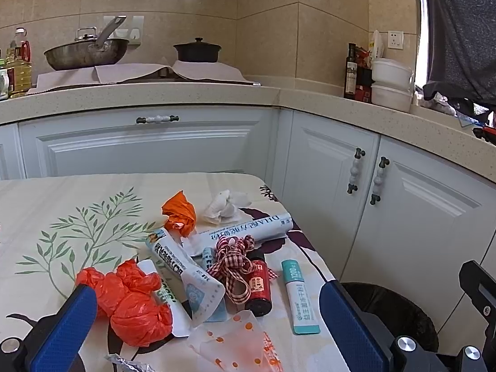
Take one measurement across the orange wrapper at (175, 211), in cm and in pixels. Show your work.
True size ≈ 5.1 cm
Endpoints: (167, 200), (191, 232)
Apparent size = sqrt((191 - 167)^2 + (232 - 200)^2) = 40 px
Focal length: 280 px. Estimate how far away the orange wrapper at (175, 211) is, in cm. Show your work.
Depth = focal length * true size / apparent size = 280 * 5.1 / 40 = 35.7 cm
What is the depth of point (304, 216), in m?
0.855
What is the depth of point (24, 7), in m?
0.777
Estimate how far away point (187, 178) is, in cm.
52.7
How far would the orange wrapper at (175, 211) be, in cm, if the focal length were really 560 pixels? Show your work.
Depth = focal length * true size / apparent size = 560 * 5.1 / 40 = 71.4 cm
